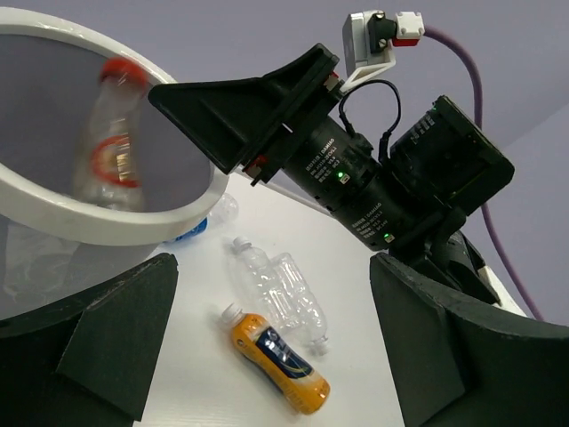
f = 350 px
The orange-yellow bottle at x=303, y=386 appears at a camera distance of 55 centimeters.
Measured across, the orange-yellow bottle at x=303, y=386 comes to 5 centimeters.
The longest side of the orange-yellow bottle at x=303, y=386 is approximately 21 centimeters.
